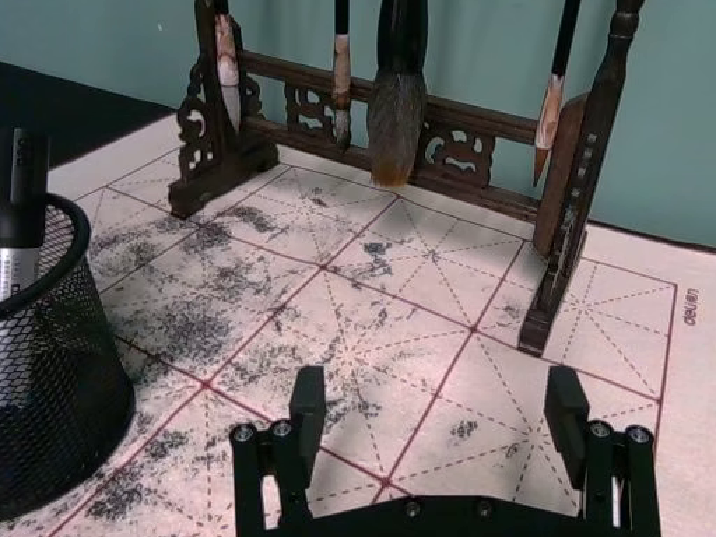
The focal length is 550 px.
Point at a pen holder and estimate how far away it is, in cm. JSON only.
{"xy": [48, 385], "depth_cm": 19.4}
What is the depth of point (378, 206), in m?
0.402
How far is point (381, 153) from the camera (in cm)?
30.0
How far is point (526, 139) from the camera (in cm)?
28.6
